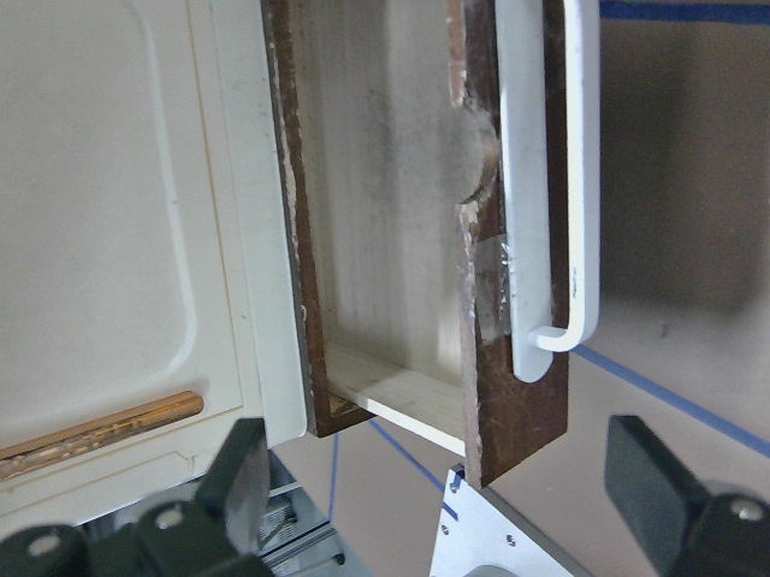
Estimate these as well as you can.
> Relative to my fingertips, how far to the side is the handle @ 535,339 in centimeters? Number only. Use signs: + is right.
5.0
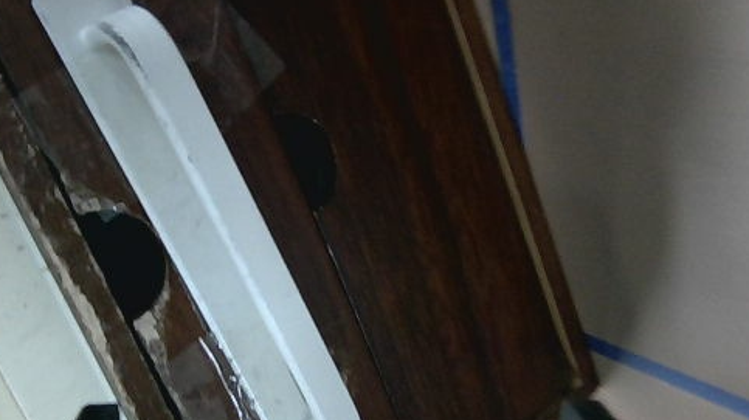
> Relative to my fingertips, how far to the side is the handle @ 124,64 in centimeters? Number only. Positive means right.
-6.4
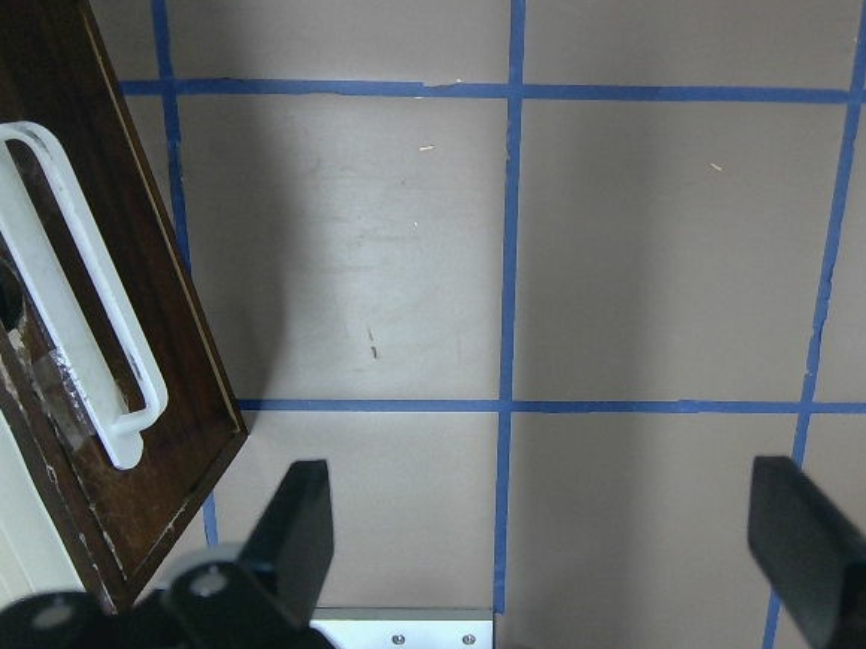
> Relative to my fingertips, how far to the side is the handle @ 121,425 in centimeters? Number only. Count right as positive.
-20.9
